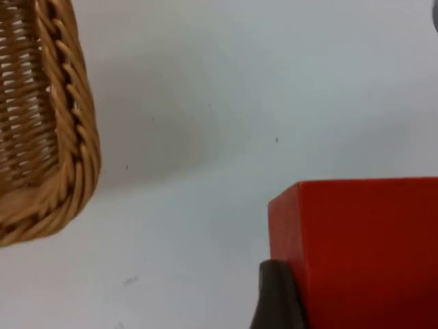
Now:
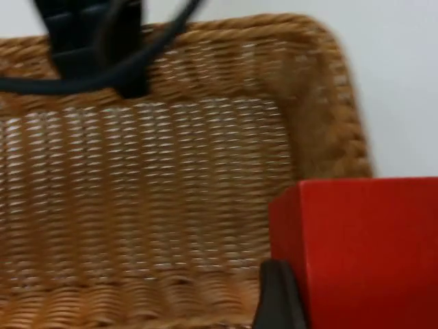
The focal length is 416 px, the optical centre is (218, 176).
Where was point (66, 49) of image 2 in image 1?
out of view
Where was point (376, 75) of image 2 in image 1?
out of view
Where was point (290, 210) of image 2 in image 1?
on the gripper
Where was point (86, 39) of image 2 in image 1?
out of view
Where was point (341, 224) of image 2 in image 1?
moved
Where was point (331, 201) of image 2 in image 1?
moved
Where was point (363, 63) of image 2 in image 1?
out of view
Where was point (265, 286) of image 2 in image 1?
on the gripper
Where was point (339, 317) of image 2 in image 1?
on the gripper
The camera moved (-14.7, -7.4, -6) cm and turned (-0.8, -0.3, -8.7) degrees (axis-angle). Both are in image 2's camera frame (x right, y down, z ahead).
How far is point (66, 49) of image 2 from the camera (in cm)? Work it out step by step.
In image 1: out of view, so can't triangulate
Depth by eye ≈ 20.5 cm
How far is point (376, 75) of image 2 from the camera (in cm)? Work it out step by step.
In image 1: out of view, so can't triangulate
Depth by eye ≈ 38.7 cm
